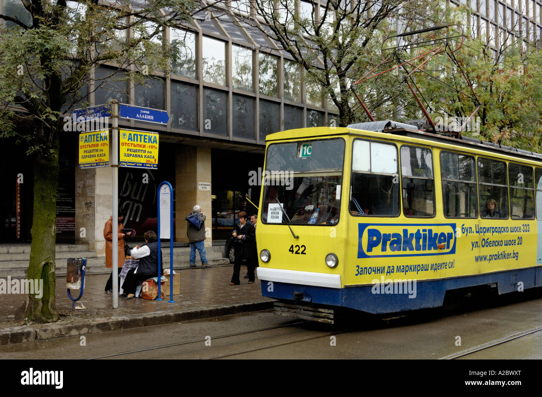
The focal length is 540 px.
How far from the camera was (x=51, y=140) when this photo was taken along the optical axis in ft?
28.8

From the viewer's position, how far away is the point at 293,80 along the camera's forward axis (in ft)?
68.6

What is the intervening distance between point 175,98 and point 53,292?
975 cm

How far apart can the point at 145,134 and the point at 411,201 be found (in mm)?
4802

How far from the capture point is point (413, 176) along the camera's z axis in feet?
28.6

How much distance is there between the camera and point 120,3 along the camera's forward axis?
13.2m

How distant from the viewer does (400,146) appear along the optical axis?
28.0ft

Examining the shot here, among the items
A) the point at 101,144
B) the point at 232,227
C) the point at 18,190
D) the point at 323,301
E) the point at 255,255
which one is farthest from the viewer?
the point at 232,227

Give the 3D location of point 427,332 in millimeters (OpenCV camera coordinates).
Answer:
(2411, 2067, 8367)

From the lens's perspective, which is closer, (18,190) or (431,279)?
(431,279)

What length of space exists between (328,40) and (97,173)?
7.60 meters

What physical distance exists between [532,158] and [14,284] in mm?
12120

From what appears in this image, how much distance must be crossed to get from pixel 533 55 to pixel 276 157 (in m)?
16.5

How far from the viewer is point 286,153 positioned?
8.70m

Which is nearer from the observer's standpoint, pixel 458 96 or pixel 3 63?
pixel 3 63

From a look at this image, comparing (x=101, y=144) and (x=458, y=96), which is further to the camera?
(x=458, y=96)

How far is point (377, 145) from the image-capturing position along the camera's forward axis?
8.24 metres

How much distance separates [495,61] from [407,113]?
709cm

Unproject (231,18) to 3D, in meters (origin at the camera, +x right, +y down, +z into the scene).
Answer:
(-1.41, -6.43, 19.39)

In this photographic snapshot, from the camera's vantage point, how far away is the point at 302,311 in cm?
824

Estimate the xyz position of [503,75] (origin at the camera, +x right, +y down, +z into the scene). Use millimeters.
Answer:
(8187, -4355, 19172)

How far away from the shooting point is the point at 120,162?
9531mm

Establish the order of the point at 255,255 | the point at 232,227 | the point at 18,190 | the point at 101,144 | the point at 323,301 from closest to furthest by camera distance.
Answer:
the point at 323,301 < the point at 101,144 < the point at 255,255 < the point at 18,190 < the point at 232,227
